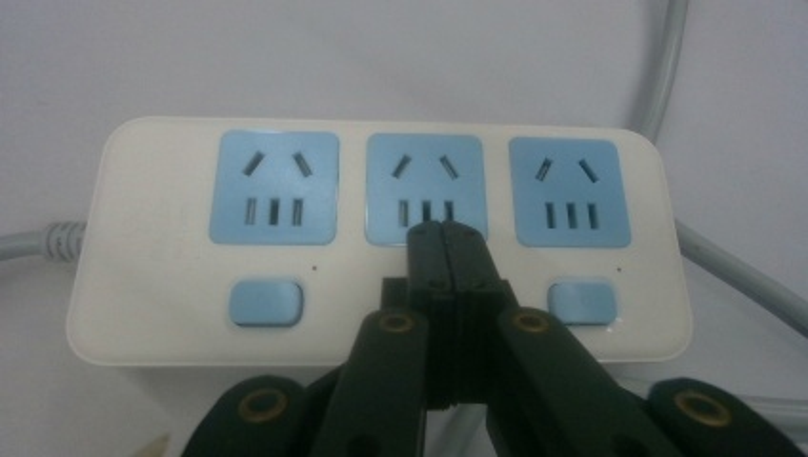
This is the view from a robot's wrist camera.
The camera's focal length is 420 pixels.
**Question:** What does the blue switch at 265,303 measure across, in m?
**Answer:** 0.011 m.

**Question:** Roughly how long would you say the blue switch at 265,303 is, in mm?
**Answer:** 18 mm.

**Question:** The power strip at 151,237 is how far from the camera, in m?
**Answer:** 0.110 m.

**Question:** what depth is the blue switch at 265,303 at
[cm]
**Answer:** 10.5 cm.

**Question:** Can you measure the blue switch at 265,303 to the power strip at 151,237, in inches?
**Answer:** 1.4 in.

